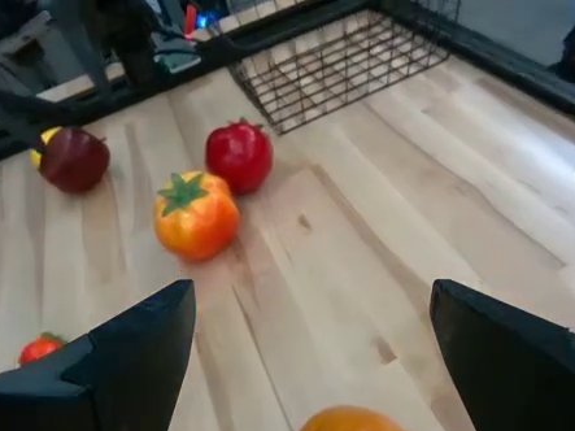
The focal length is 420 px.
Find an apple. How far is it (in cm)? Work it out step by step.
Pixel: (75, 156)
Opposite edges: (58, 187), (89, 134)
Size in the image = √((89 - 58)² + (187 - 134)²) = 61 px
Real size ≈ 7.0 cm
Distance from the camera = focal length · real size / size in the image = 420 · 7.0 / 61 = 48.2 cm
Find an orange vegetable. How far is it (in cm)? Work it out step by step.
Pixel: (195, 209)
Opposite edges: (197, 172), (197, 260)
Size in the image = 260 - 172 = 88 px
Real size ≈ 7.7 cm
Distance from the camera = focal length · real size / size in the image = 420 · 7.7 / 88 = 36.8 cm
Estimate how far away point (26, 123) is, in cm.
30.3
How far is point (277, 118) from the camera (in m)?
0.520
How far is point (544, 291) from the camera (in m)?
0.298
